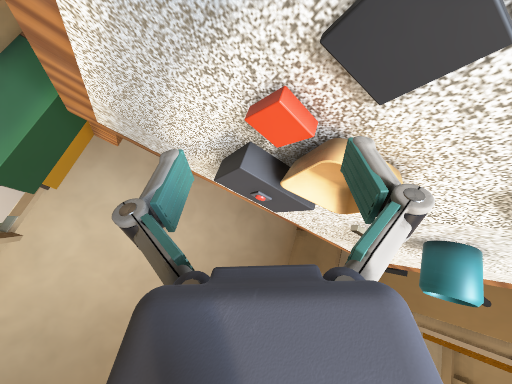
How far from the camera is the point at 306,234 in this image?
11.995 ft

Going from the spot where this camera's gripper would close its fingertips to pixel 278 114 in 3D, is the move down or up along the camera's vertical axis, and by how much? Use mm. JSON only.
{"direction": "up", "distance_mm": 60}

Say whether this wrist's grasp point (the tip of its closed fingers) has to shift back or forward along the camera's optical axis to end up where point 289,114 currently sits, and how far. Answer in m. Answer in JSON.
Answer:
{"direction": "forward", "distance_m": 0.083}

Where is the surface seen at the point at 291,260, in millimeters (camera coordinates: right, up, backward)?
(608, -1173, -3676)

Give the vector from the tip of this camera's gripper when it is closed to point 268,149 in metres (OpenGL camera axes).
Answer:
(0.014, 0.046, -0.203)

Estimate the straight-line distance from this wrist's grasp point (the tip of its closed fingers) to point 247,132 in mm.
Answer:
192

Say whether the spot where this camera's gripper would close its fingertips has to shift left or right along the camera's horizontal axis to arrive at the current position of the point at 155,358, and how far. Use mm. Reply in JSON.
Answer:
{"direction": "left", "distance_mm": 27}

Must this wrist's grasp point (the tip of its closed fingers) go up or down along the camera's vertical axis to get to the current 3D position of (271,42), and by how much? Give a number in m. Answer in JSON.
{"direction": "up", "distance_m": 0.104}

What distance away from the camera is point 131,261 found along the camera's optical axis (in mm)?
2580

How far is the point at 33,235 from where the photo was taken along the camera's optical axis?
7.173ft

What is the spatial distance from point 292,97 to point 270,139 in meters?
0.063

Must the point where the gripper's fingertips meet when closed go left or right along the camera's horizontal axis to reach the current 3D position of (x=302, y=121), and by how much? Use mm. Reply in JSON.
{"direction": "right", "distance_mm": 44}

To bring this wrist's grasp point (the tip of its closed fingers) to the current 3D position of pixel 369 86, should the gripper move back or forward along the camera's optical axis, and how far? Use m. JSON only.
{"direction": "forward", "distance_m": 0.043}

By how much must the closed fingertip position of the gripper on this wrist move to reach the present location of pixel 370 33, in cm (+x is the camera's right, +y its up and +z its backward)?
(7.1, 8.5, -0.8)

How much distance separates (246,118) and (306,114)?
0.068 m

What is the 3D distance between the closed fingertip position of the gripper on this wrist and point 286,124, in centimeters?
11.6

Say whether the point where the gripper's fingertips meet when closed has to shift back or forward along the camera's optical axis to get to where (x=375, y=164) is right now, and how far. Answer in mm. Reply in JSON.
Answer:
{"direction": "back", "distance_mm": 32}

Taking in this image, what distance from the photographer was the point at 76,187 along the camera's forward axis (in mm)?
2404

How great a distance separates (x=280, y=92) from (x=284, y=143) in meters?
0.069

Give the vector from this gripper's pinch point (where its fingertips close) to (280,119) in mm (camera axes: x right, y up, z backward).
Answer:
(21, 57, -95)
